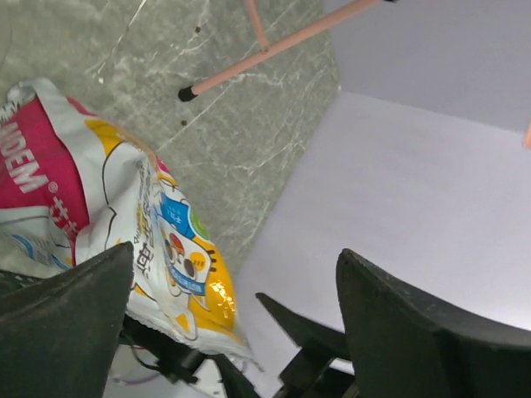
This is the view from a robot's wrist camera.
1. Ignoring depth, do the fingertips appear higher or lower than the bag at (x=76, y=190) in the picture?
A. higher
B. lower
B
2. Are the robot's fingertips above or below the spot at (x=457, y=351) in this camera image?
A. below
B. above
B
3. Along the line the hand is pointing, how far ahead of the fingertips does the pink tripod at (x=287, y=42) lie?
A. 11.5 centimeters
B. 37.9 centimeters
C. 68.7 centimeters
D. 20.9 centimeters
B
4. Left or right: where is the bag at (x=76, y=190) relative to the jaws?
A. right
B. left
B
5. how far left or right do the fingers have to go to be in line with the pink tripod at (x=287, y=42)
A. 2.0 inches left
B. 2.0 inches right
B
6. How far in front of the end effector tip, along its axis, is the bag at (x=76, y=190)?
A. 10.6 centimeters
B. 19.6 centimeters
A
